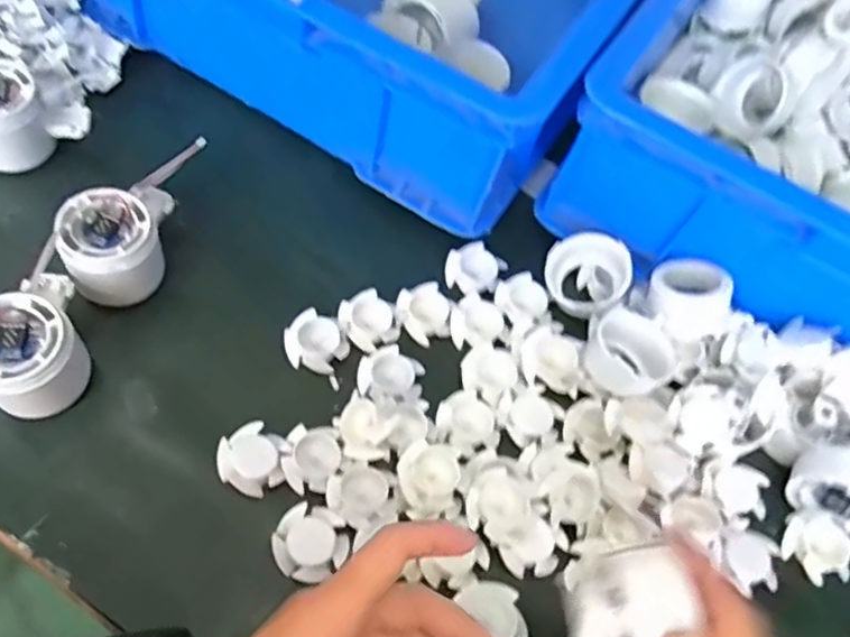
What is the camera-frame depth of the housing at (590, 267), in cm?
46.0
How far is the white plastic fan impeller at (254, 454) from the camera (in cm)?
38.6
